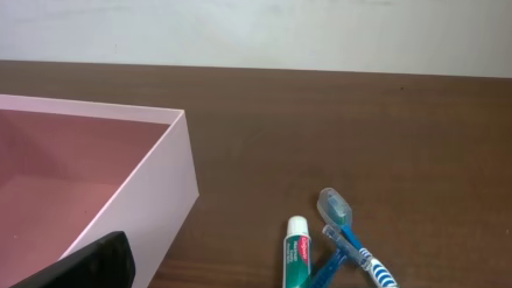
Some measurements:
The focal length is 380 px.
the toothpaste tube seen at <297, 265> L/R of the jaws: Left.
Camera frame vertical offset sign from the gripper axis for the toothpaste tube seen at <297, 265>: Down.
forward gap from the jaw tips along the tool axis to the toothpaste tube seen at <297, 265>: 0.126m.
